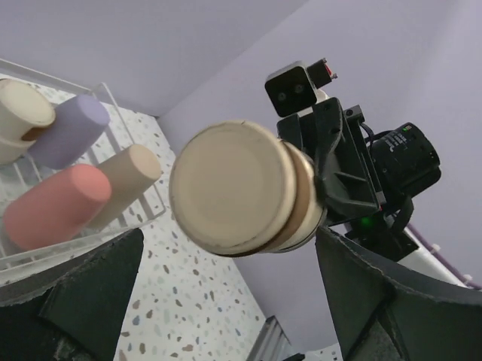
Operator: Tell me how long the red-pink cup at pixel <54, 210> is, end to end. Tell me briefly.
Robot: Roughly 12.6 cm.
Operator: please estimate depth for the beige cup at pixel <132, 169>
Tell me briefly.
Robot: That's 39.1 cm.
Operator: For my lab report, what is the width of the red-pink cup at pixel <54, 210>? Tell me briefly.
Robot: I'd estimate 7.1 cm.
